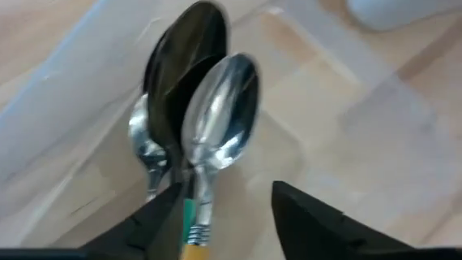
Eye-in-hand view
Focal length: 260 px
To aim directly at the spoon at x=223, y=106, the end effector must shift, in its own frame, up.
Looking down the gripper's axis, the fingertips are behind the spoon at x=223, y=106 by 1.6 cm.
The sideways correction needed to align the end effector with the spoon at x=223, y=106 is 0.2 cm left.
